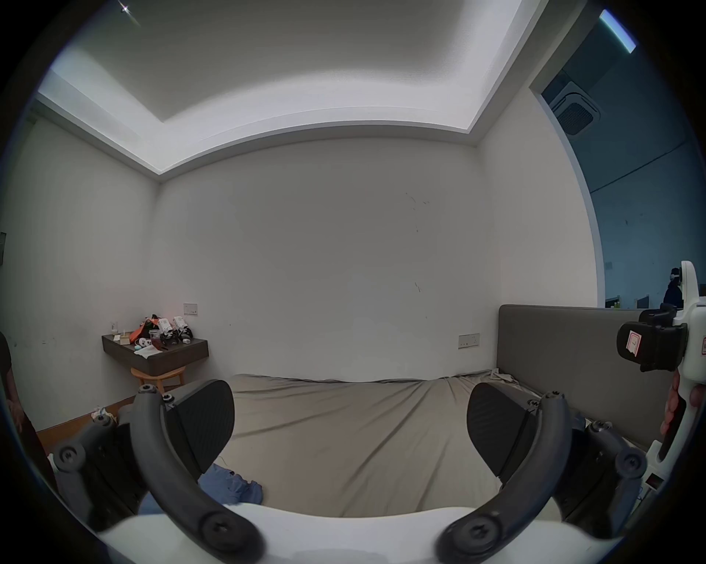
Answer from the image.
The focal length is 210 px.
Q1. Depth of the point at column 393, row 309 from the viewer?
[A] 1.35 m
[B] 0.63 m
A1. [A]

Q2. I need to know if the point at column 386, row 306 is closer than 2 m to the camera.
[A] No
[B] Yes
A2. [B]

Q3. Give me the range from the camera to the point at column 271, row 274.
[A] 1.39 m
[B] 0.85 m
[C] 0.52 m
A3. [A]

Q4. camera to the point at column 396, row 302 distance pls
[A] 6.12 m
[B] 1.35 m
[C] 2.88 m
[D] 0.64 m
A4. [B]

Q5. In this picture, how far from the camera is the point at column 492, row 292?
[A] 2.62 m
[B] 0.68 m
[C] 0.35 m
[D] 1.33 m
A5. [D]

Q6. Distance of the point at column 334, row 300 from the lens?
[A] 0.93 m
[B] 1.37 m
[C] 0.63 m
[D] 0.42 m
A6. [B]

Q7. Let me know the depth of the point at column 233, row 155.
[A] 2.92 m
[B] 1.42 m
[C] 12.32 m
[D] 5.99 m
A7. [B]

